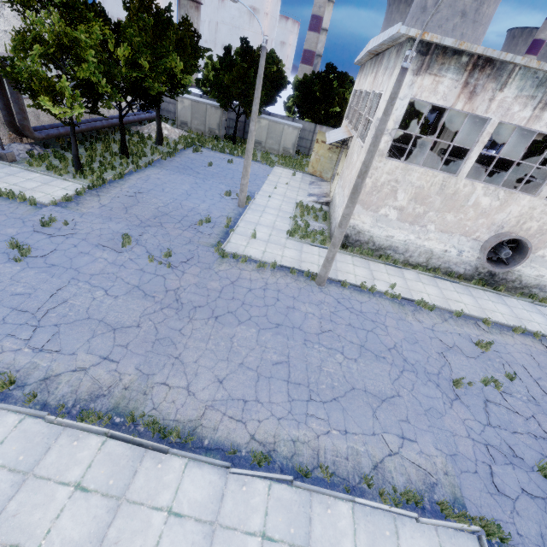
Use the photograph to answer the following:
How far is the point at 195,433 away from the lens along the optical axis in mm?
6930

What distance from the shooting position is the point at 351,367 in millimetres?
9641

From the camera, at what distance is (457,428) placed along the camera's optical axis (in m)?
8.58

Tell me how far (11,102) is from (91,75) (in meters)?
7.71

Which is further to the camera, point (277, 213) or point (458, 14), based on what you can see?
point (458, 14)

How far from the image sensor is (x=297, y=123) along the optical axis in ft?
105

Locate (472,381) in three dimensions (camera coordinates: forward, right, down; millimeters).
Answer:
(10250, 7447, 4052)

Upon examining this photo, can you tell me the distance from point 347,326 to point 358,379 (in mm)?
2487

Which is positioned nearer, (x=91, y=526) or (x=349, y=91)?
(x=91, y=526)

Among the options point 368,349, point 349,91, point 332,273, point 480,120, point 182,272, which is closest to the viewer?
point 368,349

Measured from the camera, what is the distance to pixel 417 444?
7914 millimetres

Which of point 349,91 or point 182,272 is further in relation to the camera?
point 349,91

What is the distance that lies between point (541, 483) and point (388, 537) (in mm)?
5257

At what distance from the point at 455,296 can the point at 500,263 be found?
11.9 ft

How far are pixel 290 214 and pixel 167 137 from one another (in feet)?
55.5

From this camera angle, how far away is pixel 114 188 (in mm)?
16859

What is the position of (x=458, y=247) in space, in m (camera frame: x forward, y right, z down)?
(15.69, 10.61, -1.50)

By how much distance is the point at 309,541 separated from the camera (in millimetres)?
5754

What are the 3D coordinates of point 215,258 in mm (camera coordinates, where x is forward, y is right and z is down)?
(13164, -2777, -720)

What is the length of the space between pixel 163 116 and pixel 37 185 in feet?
84.6

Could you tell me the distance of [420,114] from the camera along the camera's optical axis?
107 ft

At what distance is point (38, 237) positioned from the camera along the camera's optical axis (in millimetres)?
11719

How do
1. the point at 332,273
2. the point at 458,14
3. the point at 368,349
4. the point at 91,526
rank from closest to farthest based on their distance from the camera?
1. the point at 91,526
2. the point at 368,349
3. the point at 332,273
4. the point at 458,14
